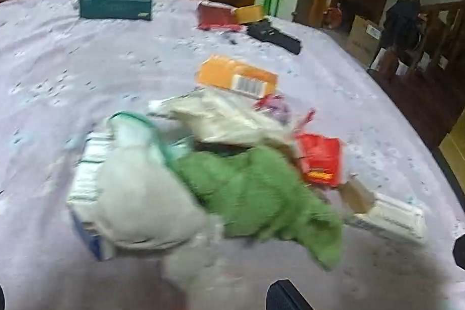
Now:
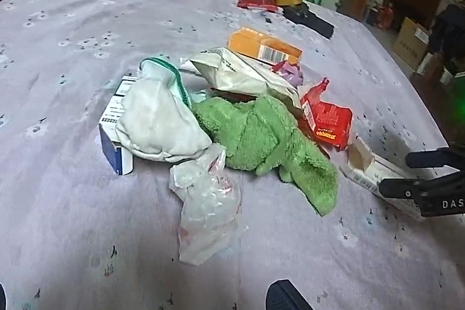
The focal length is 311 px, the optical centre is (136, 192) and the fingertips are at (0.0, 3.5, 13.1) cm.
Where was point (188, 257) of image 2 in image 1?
out of view
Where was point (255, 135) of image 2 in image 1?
[257, 199]
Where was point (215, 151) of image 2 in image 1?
[212, 226]
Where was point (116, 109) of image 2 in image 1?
[87, 182]
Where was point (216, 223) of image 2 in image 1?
out of view
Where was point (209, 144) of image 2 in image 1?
[205, 218]
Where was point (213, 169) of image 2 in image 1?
[210, 246]
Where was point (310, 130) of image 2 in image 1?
[302, 172]
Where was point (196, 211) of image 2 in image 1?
out of view
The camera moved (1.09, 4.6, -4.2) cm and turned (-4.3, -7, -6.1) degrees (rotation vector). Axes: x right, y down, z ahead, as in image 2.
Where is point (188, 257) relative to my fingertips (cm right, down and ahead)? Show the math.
Same point in image 1: out of view, so can't triangulate
Estimated depth ≈ 20.9 cm
Right of the camera ≈ 3.6 cm
Down from the camera ≈ 4.5 cm
From the fingertips = (right, down, depth) − fingertips = (3.6, 4.5, 20.9) − (0.0, 3.5, 13.1) = (3.6, 1.0, 7.8) cm
Between the fingers? no
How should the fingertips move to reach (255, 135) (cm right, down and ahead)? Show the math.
Same point in image 1: (257, 199)
Lens distortion: too large to triangulate
Estimated depth ≈ 22.7 cm
Right of the camera ≈ 9.3 cm
Down from the camera ≈ -4.4 cm
From the fingertips = (right, down, depth) − fingertips = (9.3, -4.4, 22.7) − (0.0, 3.5, 13.1) = (9.3, -7.9, 9.6) cm
Between the fingers? no
